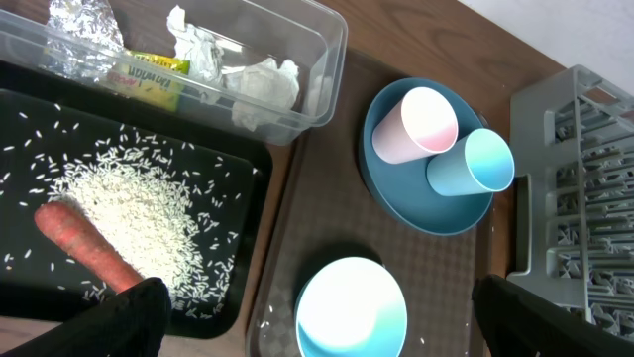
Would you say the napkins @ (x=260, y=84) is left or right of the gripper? left
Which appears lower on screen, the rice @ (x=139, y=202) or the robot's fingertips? the robot's fingertips
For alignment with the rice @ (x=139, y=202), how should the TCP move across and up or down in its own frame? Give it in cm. left 17.1 / down 8.2
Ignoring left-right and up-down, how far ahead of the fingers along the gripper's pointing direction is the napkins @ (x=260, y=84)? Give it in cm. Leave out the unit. 28.3
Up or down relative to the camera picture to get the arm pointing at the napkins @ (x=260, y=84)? up
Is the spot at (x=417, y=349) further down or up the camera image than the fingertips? down
